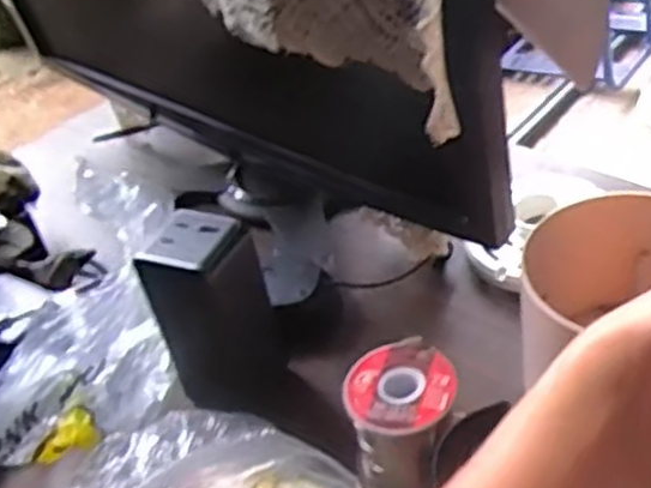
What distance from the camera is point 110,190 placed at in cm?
51.3

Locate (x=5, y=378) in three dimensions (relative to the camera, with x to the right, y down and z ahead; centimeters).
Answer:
(-17.9, 7.6, 51.3)

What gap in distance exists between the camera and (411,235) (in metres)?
0.602

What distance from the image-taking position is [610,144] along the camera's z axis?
5.877 feet

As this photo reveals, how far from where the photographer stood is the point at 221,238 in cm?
49.0

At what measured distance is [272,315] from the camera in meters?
0.554

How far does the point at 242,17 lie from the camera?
47.9 centimetres

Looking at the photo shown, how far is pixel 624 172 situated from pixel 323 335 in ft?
4.331

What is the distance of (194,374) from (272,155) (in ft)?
0.726

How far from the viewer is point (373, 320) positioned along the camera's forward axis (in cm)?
62.0

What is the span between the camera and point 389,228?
61.2 cm

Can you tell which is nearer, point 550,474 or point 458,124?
point 550,474

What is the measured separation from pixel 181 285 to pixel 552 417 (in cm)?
26.3

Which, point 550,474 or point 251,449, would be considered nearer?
point 550,474

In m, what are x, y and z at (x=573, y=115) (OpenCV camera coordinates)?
(0.567, -0.292, 1.852)

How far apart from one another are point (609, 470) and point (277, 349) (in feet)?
1.011

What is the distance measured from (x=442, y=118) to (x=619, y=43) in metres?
1.848

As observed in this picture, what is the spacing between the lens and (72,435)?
0.485 metres

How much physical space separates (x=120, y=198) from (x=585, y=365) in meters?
0.315

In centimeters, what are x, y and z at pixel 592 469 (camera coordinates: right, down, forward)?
(9.5, 8.0, 29.2)
